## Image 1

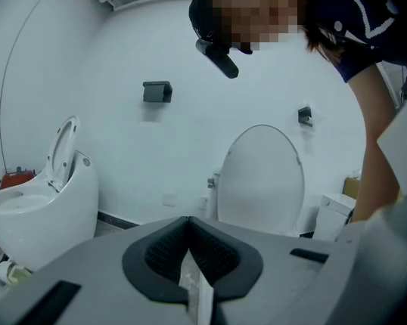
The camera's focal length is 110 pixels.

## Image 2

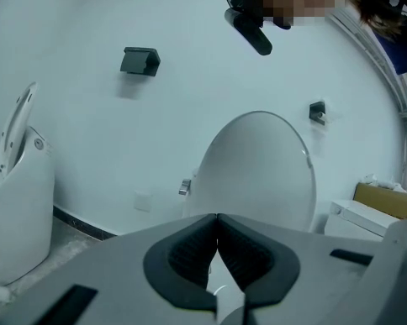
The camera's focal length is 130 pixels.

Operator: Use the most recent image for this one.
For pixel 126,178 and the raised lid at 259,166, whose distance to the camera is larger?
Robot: pixel 126,178
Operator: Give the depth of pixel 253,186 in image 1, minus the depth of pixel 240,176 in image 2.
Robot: 99 mm
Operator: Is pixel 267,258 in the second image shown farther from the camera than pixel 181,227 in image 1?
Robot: no
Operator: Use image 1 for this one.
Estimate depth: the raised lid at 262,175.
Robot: approximately 422 mm
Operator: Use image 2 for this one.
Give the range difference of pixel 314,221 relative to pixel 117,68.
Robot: approximately 184 mm
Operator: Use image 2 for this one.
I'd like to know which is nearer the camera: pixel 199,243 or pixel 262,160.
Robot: pixel 199,243
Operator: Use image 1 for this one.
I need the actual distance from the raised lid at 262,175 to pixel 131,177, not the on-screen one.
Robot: approximately 814 mm
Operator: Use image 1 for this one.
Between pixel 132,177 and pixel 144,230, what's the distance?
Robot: approximately 814 mm
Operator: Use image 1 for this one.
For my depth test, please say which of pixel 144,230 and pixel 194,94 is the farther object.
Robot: pixel 194,94
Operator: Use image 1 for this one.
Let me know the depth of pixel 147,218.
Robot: approximately 755 mm
